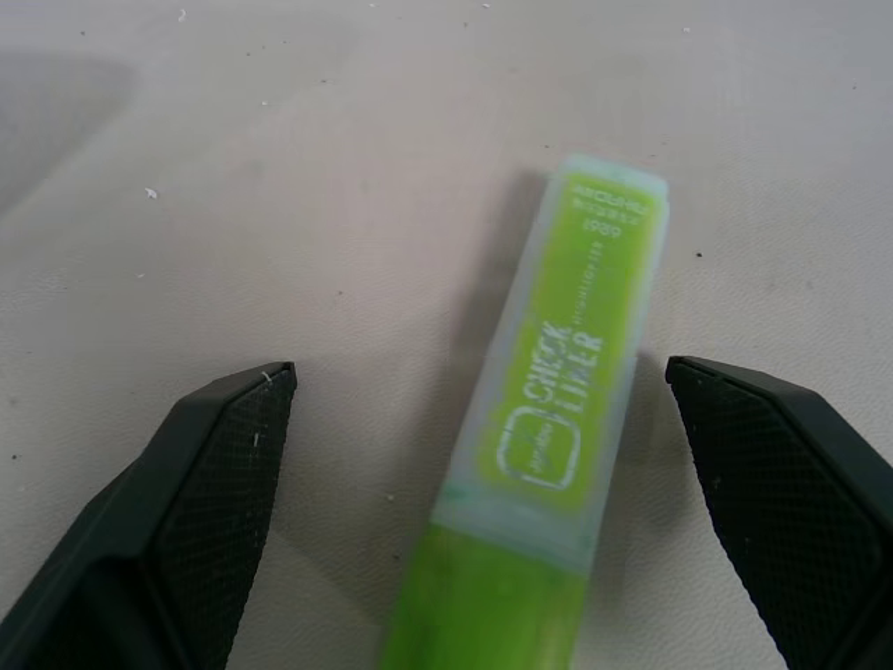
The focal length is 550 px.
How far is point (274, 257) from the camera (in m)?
0.119
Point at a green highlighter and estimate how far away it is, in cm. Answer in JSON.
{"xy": [494, 586], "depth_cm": 7.6}
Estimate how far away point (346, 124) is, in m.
0.138
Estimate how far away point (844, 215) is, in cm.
13.3
